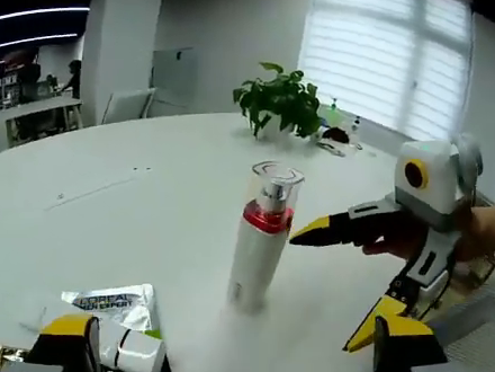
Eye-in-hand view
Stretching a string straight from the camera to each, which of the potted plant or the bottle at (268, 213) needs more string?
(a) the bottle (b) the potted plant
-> b
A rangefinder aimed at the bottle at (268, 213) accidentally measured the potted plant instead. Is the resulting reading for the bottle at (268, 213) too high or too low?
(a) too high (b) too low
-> a
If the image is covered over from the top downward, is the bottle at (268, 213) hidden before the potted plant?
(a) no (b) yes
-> a
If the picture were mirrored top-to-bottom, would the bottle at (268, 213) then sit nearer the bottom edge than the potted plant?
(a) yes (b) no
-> b
